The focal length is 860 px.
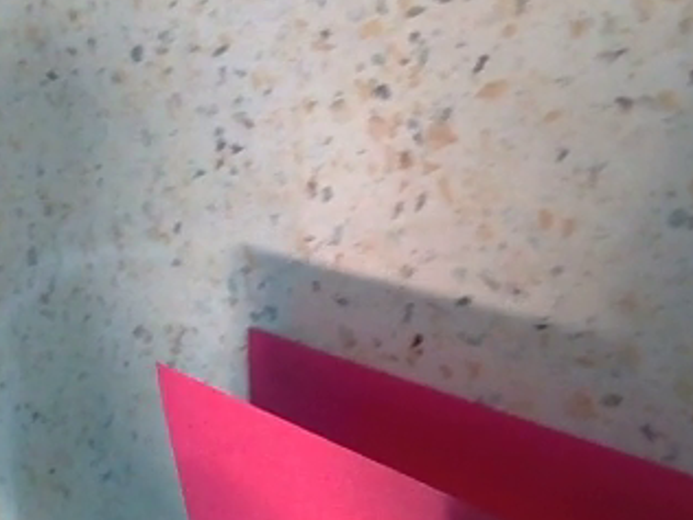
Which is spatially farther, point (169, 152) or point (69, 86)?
point (69, 86)

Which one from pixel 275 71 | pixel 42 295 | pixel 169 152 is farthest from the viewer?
pixel 42 295

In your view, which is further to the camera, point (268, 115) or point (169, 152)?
point (169, 152)

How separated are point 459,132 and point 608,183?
0.071ft

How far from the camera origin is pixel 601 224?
9.5 centimetres

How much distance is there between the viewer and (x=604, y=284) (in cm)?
9.5

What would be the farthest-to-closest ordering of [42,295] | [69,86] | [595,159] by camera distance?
[42,295] > [69,86] > [595,159]

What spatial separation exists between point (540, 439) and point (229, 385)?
64 mm

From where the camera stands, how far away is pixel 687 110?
8.6 centimetres

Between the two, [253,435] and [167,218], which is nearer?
[253,435]

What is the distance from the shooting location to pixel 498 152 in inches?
4.08

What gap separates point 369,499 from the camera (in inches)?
4.41

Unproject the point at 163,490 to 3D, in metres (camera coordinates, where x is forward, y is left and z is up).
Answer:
(0.172, 0.036, -0.045)

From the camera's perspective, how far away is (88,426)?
190mm

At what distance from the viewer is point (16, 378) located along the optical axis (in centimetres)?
21.3

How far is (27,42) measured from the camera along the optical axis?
18.5cm

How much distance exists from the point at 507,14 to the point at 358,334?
0.165 ft

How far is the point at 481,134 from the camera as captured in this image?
105mm

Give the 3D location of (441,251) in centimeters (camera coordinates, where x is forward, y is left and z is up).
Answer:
(11.2, -1.3, 0.1)

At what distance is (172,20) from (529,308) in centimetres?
8.1

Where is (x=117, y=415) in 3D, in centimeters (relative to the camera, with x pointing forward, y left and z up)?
(18.0, 4.7, -3.2)

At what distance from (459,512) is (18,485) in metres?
0.16

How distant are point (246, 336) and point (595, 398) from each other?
0.07m
